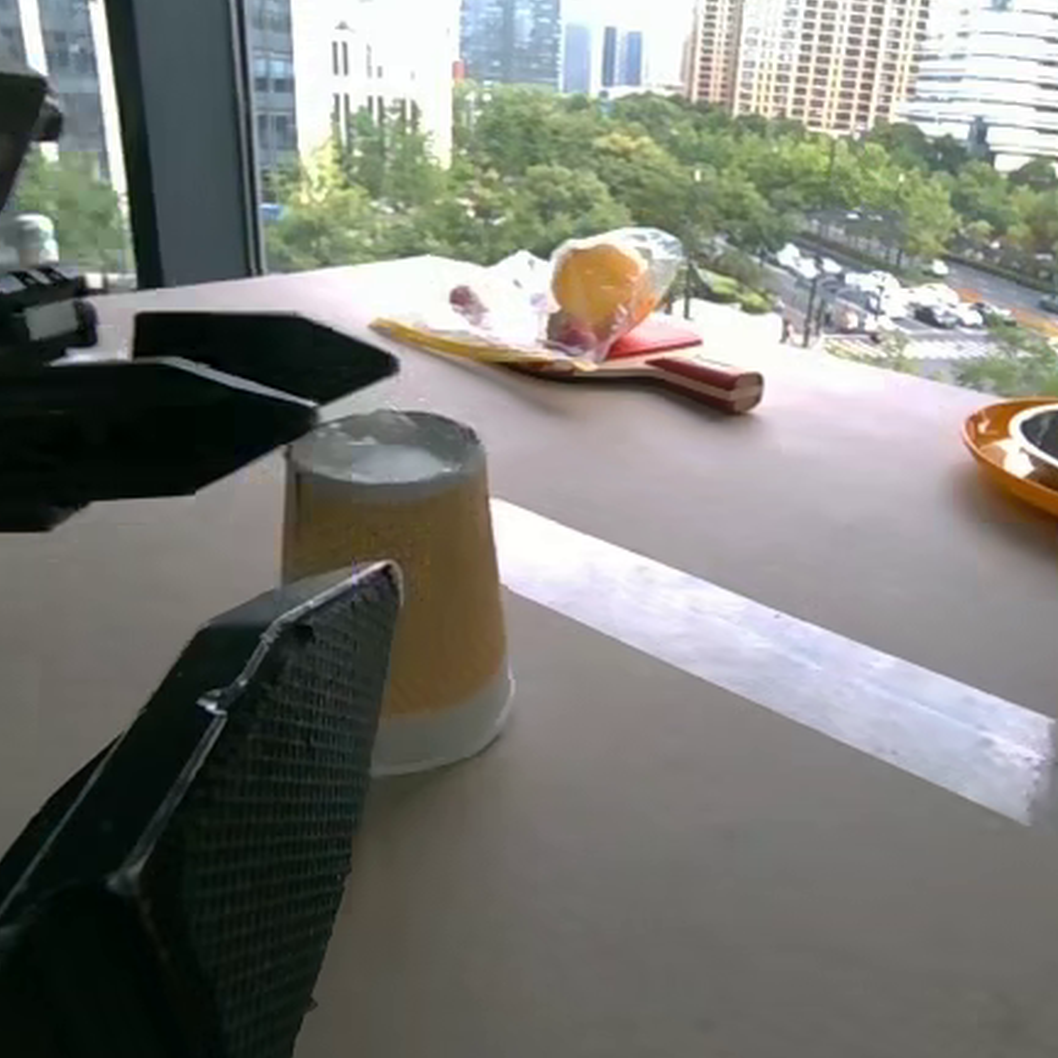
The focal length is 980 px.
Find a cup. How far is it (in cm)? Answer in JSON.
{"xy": [384, 485], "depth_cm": 25.2}
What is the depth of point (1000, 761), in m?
0.30
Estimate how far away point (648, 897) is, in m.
0.24
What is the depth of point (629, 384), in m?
0.64
